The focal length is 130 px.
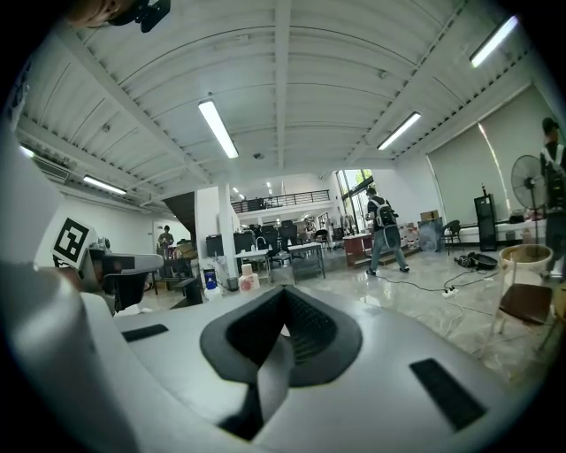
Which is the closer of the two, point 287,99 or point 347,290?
point 287,99

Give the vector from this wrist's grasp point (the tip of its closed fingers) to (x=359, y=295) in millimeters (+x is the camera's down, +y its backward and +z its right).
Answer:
(1116, -1671, 1166)

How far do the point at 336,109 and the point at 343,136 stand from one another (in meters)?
0.875

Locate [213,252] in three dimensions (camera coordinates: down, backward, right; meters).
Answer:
(0.825, -3.233, -1.893)

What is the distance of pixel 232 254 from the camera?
3.106 metres

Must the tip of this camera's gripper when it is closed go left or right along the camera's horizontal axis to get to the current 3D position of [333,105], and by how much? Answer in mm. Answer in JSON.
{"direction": "right", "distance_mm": 805}

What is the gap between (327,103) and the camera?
1.667 meters

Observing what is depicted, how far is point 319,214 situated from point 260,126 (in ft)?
15.523

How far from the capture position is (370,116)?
6.242 ft

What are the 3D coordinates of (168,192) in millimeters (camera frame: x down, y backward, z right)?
(-851, -3155, -3441)

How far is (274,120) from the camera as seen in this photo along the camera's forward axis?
1977mm

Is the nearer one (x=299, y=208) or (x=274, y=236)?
(x=274, y=236)

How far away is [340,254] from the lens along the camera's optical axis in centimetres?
373.5

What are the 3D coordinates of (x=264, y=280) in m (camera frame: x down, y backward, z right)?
(1.519, -3.218, -0.522)

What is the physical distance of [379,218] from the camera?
87.08 inches

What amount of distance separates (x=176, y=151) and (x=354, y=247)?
4509 mm

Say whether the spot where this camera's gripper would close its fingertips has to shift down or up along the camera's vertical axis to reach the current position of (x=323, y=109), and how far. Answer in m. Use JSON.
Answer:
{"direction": "up", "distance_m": 1.925}

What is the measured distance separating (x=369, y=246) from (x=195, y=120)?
15.318ft

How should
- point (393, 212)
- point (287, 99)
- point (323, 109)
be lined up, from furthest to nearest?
point (393, 212)
point (323, 109)
point (287, 99)

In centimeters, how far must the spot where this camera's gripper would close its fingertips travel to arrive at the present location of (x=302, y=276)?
344.0

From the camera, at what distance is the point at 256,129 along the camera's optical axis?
2118 mm

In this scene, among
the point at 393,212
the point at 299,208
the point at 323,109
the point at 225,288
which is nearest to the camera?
the point at 323,109

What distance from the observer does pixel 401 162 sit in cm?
338.1

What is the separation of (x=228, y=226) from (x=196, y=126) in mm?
2257

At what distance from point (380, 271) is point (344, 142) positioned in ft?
10.071

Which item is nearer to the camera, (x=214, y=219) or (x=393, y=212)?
(x=393, y=212)

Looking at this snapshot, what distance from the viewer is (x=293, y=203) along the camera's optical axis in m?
5.868
